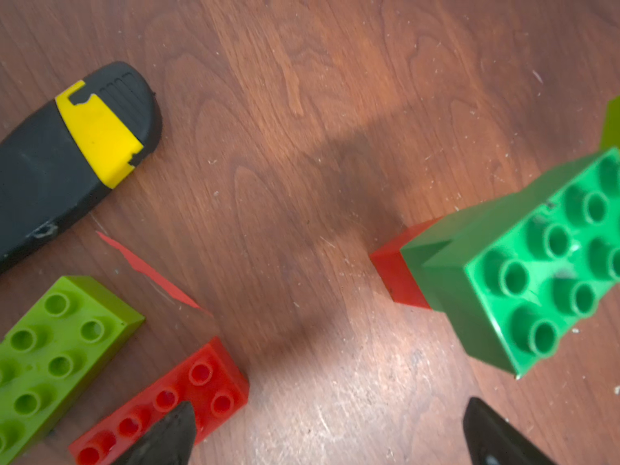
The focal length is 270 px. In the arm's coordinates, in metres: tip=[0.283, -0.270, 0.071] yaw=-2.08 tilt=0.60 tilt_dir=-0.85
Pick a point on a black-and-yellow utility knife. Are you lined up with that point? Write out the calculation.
Black-and-yellow utility knife: pixel (81, 143)
Spot straight below the gripper: (309, 360)
Error right in the image ~ -0.103 m
Error up in the image ~ 0.097 m
Image right, in the arm's axes = (cos(yaw), sin(yaw)) = (cos(-2.08), sin(-2.08)) = (-0.487, -0.873)
Image up, in the arm's axes = (-sin(yaw), cos(yaw)) = (0.873, -0.487)
Move = error right * image right + error up * image up = -0.103 * (-0.487, -0.873) + 0.097 * (0.873, -0.487) = (0.135, 0.043) m
Target = tip + move = (0.283, -0.270) + (0.135, 0.043) = (0.418, -0.227) m
Length of the move = sqrt(0.135**2 + 0.043**2) = 0.142 m
Lined up (within 0.02 m)? 0.142 >= 0.02, so no
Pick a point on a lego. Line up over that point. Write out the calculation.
Lego: pixel (21, 388)
Spot straight below the gripper: (309, 360)
Error right in the image ~ -0.117 m
Error up in the image ~ 0.002 m
Image right, in the arm's axes = (cos(yaw), sin(yaw)) = (cos(-2.08), sin(-2.08)) = (-0.487, -0.873)
Image up, in the arm's axes = (-sin(yaw), cos(yaw)) = (0.873, -0.487)
Move = error right * image right + error up * image up = -0.117 * (-0.487, -0.873) + 0.002 * (0.873, -0.487) = (0.059, 0.101) m
Target = tip + move = (0.283, -0.270) + (0.059, 0.101) = (0.342, -0.169) m
Length of the move = sqrt(0.059**2 + 0.101**2) = 0.117 m
Lined up to begin with (within 0.02 m)? 0.117 >= 0.02, so no
